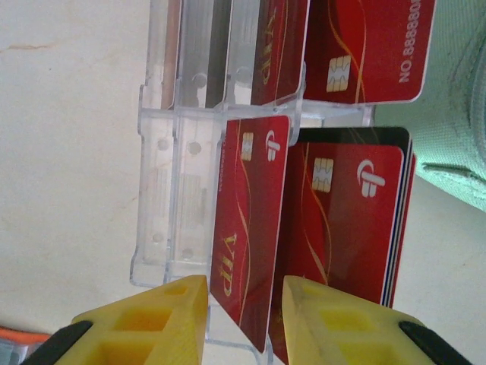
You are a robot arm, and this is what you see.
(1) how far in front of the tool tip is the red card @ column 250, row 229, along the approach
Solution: 0.015 m.
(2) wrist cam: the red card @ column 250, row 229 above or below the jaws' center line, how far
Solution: 0.012 m up.
